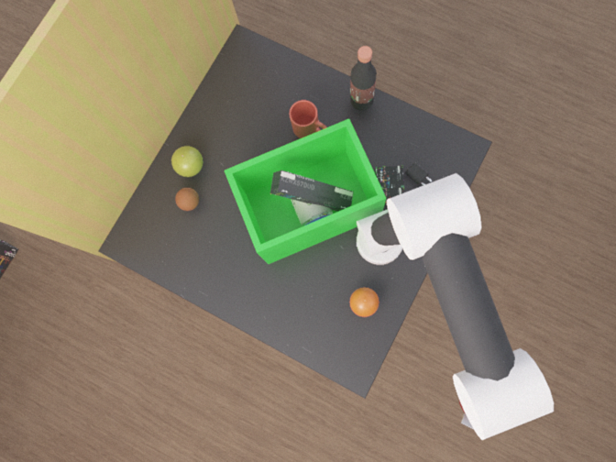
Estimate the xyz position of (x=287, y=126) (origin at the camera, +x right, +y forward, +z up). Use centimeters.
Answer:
(-5.3, 138.2, 26.8)

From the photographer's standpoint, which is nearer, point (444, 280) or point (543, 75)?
point (444, 280)

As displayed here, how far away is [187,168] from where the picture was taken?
1.314 metres

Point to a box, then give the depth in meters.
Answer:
(310,191), 1.211 meters

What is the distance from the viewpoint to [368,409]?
1969 millimetres

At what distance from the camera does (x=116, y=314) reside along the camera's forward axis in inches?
82.97

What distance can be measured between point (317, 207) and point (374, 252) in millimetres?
184

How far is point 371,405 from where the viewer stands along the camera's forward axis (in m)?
1.971

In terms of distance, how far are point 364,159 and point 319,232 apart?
0.627 feet

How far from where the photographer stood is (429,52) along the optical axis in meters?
2.241

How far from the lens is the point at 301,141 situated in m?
1.191

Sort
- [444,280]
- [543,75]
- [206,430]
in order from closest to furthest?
[444,280]
[206,430]
[543,75]

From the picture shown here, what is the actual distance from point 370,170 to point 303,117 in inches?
12.02

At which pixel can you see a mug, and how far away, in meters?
(304, 116), 1.380 meters

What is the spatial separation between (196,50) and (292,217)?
0.475m

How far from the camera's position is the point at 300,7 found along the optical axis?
232.6 centimetres

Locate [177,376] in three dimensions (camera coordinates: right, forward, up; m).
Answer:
(-0.495, 2.043, -0.551)

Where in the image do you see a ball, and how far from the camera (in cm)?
[187, 199], 130.3 cm

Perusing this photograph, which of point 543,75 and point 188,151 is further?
point 543,75

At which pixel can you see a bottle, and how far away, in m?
(363, 81), 1.231 m

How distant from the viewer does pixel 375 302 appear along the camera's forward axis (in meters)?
1.223
